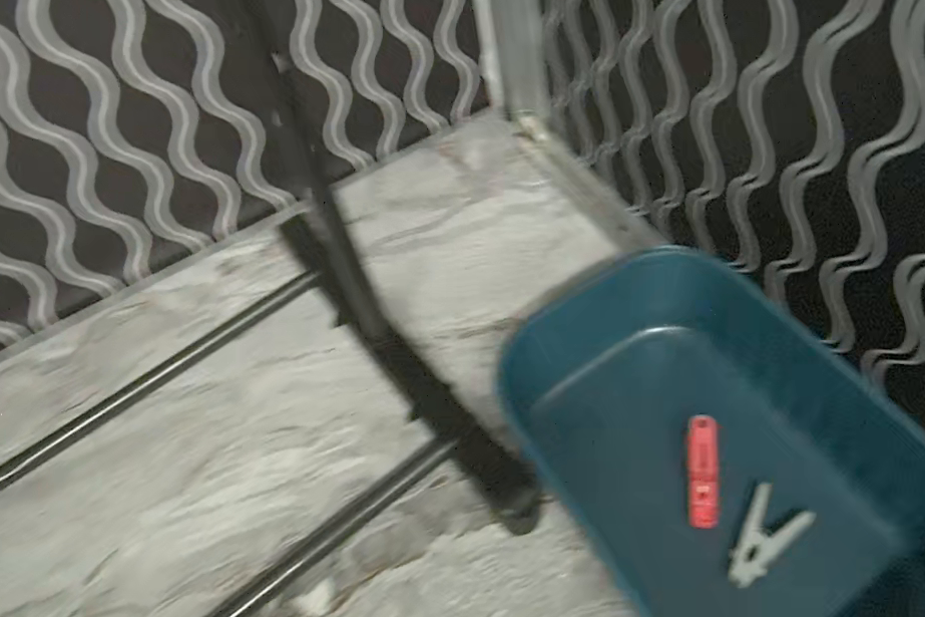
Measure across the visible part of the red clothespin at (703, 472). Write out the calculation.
Actual span: about 6.4 cm
Edge pixels: (703, 415), (703, 529)
Span in the image = 529 - 415 = 114 px
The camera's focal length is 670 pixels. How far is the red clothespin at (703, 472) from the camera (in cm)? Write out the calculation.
Depth = focal length * actual span / span in the image = 670 * 6.4 / 114 = 37.6 cm
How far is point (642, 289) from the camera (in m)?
0.458
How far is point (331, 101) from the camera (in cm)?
64.2
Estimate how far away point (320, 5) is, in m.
0.590
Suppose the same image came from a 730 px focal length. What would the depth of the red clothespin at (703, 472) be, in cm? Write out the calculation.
Depth = focal length * actual span / span in the image = 730 * 6.4 / 114 = 41.0 cm
